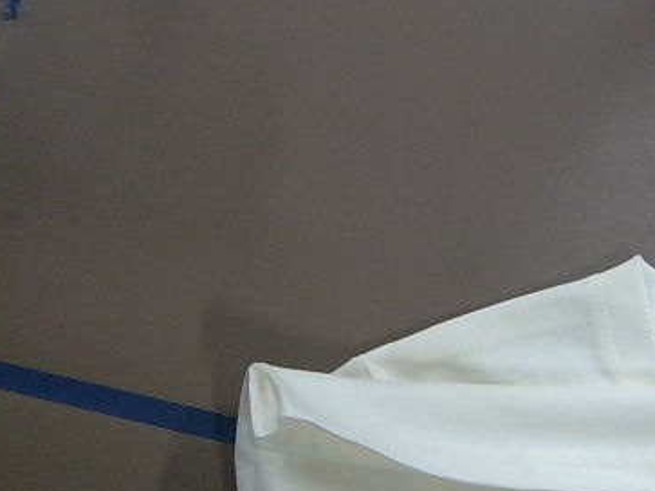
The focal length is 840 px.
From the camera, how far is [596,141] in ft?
1.240

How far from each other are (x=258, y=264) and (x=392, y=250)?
2.23 inches

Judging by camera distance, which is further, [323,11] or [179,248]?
[323,11]

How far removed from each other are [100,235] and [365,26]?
0.490 ft

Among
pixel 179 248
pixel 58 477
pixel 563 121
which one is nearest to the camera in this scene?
pixel 58 477

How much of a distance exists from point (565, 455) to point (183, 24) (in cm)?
24.6

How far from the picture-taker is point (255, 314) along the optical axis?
13.69 inches

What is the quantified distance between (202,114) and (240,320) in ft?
0.298

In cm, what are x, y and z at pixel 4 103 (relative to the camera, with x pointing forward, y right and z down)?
(35.9, -13.5, -6.0)

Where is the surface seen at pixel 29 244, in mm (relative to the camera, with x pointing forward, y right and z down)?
(347, -119, -1)

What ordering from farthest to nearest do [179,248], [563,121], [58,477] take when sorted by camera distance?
[563,121] → [179,248] → [58,477]

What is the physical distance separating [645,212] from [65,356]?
25.4cm

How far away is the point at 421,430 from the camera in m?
0.341

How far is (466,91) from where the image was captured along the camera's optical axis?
0.378 metres

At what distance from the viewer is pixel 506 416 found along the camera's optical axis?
0.344 m

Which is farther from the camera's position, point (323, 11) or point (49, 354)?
point (323, 11)

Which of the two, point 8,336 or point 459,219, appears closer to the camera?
point 8,336

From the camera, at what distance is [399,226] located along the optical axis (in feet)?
1.184

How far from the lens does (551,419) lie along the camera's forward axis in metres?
0.344

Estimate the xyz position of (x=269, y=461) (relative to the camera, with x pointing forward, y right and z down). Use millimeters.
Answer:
(334, -22, 83)

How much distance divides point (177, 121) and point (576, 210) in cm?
18.0

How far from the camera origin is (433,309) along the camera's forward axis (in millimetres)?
355

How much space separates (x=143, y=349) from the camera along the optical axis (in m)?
0.341
